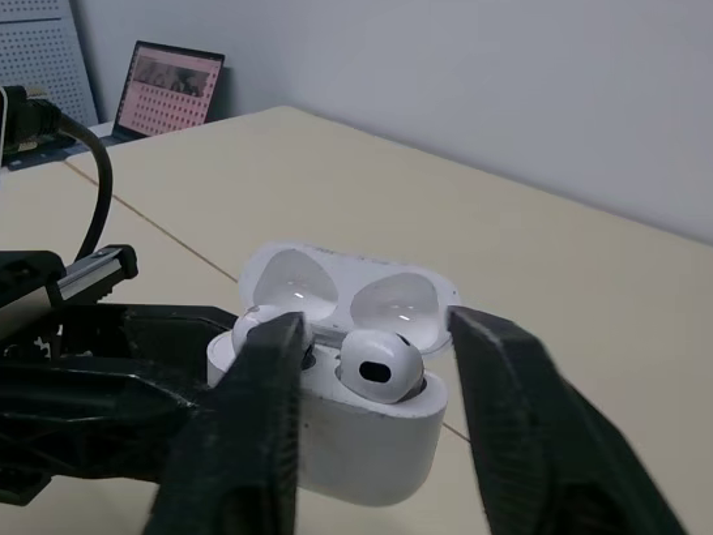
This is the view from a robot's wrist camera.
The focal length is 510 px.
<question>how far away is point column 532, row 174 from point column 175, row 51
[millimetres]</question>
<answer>roughly 862 mm</answer>
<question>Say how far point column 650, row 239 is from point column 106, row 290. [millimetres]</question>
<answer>roughly 554 mm</answer>
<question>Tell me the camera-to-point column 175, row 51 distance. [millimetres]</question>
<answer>roughly 1122 mm</answer>
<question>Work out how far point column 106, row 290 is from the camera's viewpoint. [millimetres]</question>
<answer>roughly 156 mm</answer>
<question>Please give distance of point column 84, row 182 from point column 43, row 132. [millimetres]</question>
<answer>roughly 519 mm</answer>
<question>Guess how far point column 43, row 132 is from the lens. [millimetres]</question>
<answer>roughly 151 mm</answer>
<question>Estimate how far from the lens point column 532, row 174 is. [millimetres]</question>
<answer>roughly 666 mm</answer>
